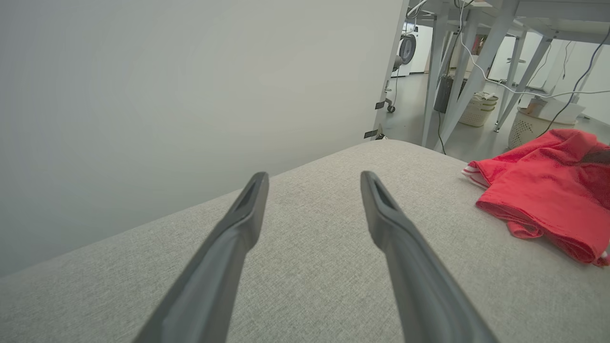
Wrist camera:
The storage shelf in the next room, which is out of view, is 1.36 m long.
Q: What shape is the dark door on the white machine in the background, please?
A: Round
Q: Estimate how far from the lens the spot at x=195, y=26 is. Roughly is fine.
A: Roughly 36 cm.
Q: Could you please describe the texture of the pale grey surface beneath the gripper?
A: Finely speckled, like woven fabric
Q: Quick one: depth of the spot at x=548, y=195? Roughly is fine.
A: Roughly 30 cm.
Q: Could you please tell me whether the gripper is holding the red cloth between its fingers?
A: No, there is nothing between the gripper's fingers.
Q: Can you tell me whether the pale wall at x=166, y=95 or the spot at x=321, y=309 is closer to the camera?
A: The spot at x=321, y=309.
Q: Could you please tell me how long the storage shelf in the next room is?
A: 1.36 m
